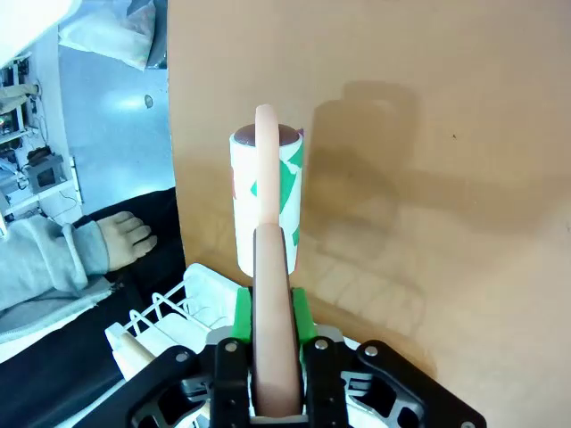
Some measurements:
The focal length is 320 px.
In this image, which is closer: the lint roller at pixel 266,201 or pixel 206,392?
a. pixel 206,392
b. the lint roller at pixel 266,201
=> a
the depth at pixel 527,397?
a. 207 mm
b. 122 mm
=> a
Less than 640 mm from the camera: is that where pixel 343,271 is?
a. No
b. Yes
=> b
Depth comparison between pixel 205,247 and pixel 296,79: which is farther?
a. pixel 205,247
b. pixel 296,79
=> a
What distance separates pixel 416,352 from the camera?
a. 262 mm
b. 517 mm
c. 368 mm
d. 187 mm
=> a
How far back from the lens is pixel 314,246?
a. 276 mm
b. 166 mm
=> a
